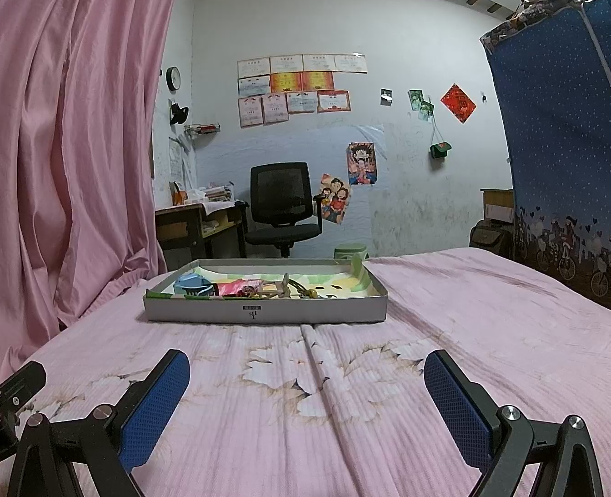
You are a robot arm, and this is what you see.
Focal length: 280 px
the black office chair camera distance	206 cm
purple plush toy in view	False
farthest of the spot at (258, 421) and the spot at (428, 131)	The spot at (428, 131)
wooden desk position in the image	(193, 225)
point-to-point distance the spot at (296, 164)–the shallow grey cardboard tray at (266, 313)	189 cm
